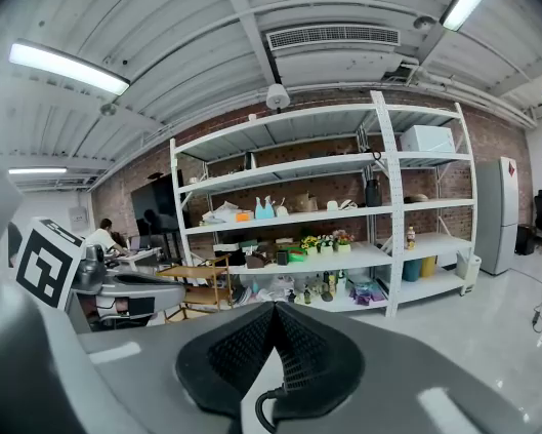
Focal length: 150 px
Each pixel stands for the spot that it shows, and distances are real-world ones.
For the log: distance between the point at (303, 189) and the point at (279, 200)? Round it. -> 0.3 m
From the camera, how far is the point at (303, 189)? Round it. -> 1.8 m
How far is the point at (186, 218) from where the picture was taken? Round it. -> 1.6 m
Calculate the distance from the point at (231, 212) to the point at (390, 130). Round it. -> 1.6 m
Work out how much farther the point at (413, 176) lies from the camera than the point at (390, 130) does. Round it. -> 0.5 m
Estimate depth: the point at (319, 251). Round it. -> 1.4 m
